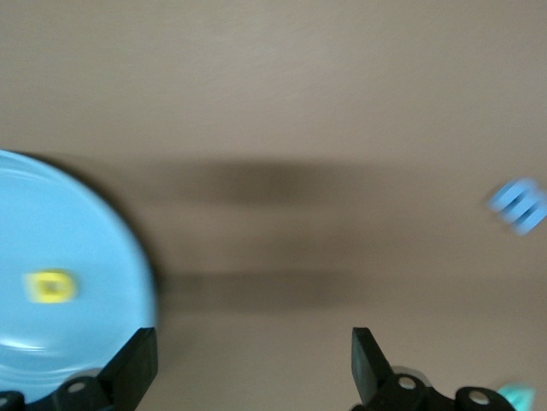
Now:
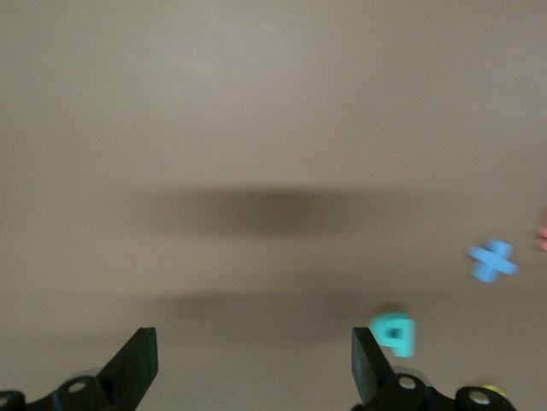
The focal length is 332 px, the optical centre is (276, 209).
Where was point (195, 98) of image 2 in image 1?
[385, 226]
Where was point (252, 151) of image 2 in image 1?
[423, 265]
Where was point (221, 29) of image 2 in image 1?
[414, 175]
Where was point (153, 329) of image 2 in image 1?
on the gripper
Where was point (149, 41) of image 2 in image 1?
[357, 183]
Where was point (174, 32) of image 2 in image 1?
[377, 177]
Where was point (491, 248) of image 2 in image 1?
out of view
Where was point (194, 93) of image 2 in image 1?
[385, 222]
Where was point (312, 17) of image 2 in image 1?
[486, 166]
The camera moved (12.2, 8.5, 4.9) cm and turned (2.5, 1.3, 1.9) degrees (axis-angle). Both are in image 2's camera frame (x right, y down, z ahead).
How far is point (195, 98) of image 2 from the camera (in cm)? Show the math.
Same point in image 1: (385, 226)
Lens distortion: small
Corrected for the turn = (385, 226) rotated by (-2.5, -1.3, -1.9) degrees = (378, 237)
Disparity in x = 378 - 195 = 183 px
Pixels from centre = 378 - 276 = 102 px
Depth = (focal length * move right - pixels from centre * move ahead) / disparity = (332 * 12.2 - 102 * 4.9) / 183 = (4050.4 - 499.8) / 183 = 3550.6 / 183 = 19.4 cm
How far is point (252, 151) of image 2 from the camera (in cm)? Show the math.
Same point in image 1: (423, 265)
Lens distortion: small
Corrected for the turn = (423, 265) rotated by (-2.5, -1.3, -1.9) degrees = (417, 275)
Disparity in x = 417 - 252 = 165 px
Pixels from centre = 417 - 276 = 141 px
Depth = (focal length * move right - pixels from centre * move ahead) / disparity = (332 * 12.2 - 141 * 4.9) / 165 = (4050.4 - 690.9) / 165 = 3359.5 / 165 = 20.4 cm
